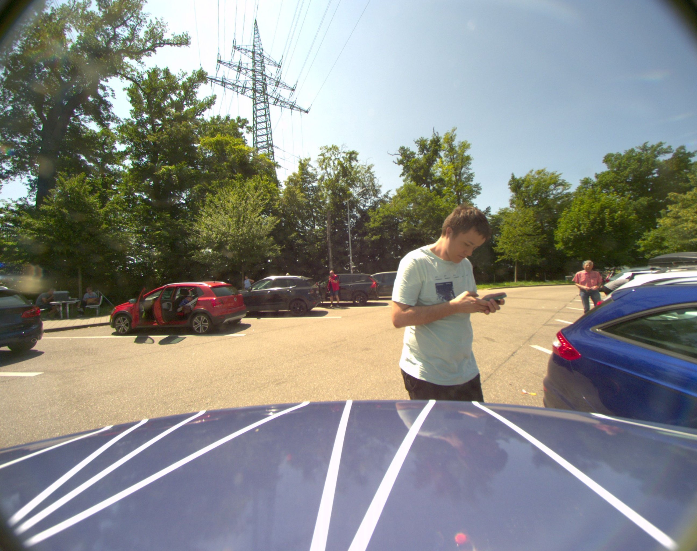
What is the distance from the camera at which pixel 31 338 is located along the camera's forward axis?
5.36 meters

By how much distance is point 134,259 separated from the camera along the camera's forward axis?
67.1ft

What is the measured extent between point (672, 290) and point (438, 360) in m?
4.15

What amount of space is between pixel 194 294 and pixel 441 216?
2551 centimetres

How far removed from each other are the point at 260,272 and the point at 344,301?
40.2ft

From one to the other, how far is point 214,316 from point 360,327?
427 centimetres

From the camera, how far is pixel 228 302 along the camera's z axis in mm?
7309

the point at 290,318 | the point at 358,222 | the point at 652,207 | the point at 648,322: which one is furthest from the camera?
the point at 652,207

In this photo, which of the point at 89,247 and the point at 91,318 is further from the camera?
the point at 89,247

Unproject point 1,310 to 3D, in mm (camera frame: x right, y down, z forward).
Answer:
(-7863, 730, 5521)

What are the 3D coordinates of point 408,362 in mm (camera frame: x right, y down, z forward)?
(285, 409, 1194)

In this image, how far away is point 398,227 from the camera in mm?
30646

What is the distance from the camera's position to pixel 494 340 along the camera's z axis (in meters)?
1.09

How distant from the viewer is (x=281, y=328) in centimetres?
810

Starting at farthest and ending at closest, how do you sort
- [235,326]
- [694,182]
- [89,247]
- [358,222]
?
[358,222]
[694,182]
[89,247]
[235,326]

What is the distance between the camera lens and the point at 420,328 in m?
1.25

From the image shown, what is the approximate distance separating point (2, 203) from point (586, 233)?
4885cm

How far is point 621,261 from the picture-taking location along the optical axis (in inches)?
1543

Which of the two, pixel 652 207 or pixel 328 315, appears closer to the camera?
pixel 328 315

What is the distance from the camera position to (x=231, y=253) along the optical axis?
16465 millimetres

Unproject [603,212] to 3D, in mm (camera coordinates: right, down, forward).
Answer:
(25328, -6534, 24421)

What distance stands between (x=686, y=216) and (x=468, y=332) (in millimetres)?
22280

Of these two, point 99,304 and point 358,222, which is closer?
point 99,304
